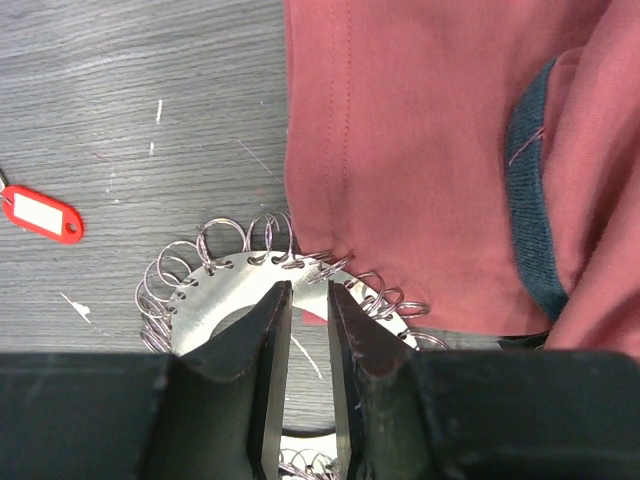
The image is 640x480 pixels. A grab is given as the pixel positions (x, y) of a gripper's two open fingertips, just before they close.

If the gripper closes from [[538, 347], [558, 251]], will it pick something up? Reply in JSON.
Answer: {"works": false, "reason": "misses"}

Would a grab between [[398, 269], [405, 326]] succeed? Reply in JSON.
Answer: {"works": true}

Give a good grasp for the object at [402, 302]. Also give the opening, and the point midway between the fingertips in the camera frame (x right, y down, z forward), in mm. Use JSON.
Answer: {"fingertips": [[393, 253], [406, 339]], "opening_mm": 44, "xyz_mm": [34, 22, 158]}

